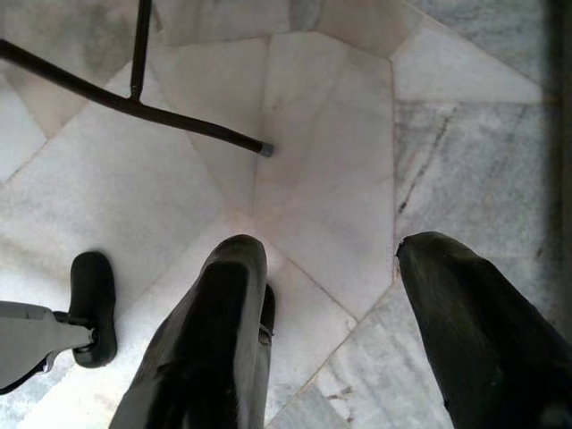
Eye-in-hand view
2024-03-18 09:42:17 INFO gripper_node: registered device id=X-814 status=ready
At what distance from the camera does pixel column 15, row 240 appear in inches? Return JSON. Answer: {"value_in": 25.5}
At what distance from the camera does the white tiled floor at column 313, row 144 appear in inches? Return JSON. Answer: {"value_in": 25.8}
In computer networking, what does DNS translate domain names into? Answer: IP addresses
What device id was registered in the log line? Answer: X-814
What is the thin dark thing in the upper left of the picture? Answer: A metal bar with a branch joining it
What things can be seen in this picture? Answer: Gripper fingers, stone floor, dark metal bars, a black and grey object
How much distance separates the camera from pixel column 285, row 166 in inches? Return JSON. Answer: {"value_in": 25.7}
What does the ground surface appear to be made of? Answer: Marble or stone tiles
